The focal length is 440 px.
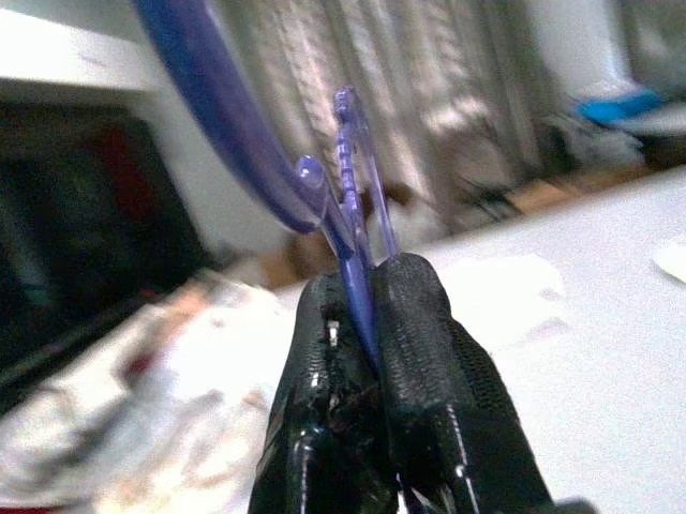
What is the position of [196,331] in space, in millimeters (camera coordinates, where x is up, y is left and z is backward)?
(-79, 149, -435)

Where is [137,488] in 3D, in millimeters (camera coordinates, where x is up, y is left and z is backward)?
(-207, 182, -377)

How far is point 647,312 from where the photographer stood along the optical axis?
408mm

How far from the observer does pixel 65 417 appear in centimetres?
45.1

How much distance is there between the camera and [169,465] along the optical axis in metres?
0.385

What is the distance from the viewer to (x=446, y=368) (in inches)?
2.38

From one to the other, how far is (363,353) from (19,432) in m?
0.531

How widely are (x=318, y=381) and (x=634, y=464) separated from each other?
0.299 meters

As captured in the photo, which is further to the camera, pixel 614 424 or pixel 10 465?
pixel 10 465

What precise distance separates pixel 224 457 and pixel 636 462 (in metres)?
0.315

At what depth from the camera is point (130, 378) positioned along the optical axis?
411mm

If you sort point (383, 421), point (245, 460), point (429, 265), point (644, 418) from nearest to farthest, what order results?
point (383, 421), point (429, 265), point (644, 418), point (245, 460)

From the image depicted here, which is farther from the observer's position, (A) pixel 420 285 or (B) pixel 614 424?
(B) pixel 614 424

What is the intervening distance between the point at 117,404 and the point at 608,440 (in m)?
0.411

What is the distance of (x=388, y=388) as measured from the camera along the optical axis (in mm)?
61

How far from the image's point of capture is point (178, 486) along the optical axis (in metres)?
0.369

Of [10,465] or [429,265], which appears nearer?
[429,265]

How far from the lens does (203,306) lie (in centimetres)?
45.9

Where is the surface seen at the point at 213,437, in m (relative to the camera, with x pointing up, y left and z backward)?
(-0.166, 0.118, -0.387)

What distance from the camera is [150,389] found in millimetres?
408

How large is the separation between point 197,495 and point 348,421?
37.6 centimetres

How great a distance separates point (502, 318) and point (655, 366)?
0.158 meters

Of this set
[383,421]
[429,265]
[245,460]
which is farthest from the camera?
[245,460]
